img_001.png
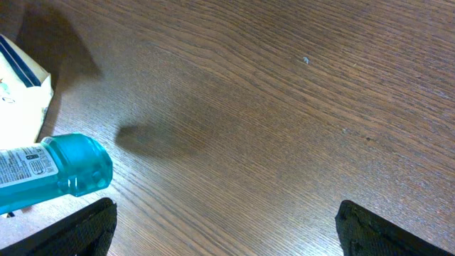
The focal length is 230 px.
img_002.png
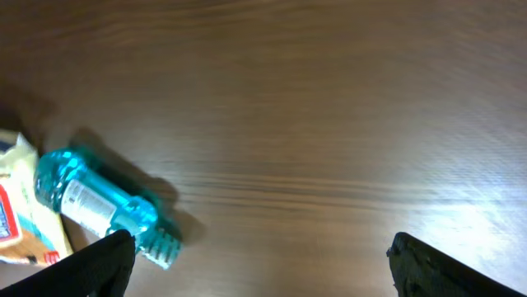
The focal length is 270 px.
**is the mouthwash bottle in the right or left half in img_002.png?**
left

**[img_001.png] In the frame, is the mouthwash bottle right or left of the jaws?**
left

